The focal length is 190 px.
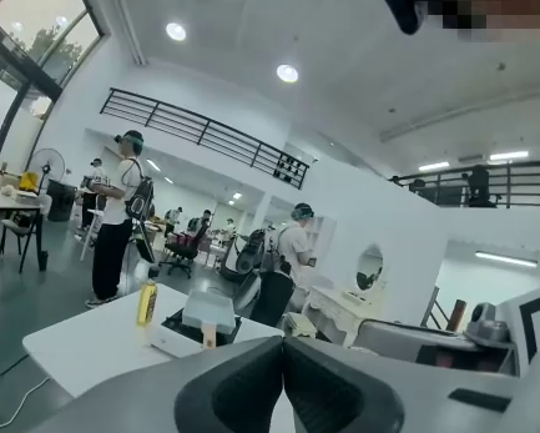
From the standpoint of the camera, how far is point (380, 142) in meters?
5.544

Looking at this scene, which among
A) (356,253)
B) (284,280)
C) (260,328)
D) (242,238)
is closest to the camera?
(260,328)

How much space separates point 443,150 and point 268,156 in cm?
522.8

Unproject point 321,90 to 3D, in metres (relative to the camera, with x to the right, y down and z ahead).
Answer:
(1.291, -3.363, 4.524)

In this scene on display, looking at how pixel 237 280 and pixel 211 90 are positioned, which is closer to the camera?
pixel 237 280

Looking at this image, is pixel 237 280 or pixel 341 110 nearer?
pixel 237 280

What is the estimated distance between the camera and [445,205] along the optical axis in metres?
2.870

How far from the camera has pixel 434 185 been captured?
3.336m

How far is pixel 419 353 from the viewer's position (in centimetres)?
9.3

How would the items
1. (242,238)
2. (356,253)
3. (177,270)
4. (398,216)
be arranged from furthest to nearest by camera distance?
(242,238), (177,270), (356,253), (398,216)

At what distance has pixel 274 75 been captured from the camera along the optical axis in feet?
14.380

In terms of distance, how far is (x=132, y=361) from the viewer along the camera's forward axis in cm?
32.9

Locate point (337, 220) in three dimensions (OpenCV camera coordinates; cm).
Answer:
(116.6, 4.7, 315.5)

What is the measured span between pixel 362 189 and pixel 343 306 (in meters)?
1.921

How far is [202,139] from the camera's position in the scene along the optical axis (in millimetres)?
4523

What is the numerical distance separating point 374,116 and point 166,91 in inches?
220.57

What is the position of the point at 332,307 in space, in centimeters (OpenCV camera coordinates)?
(73.3, 105.6, 196.1)

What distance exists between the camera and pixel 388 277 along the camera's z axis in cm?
185.7

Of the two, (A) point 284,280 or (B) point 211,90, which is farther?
(B) point 211,90

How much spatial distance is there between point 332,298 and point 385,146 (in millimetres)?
5588

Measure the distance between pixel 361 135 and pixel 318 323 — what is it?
18.537 feet

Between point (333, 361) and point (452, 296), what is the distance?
4001 mm

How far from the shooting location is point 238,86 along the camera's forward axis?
4.860 m
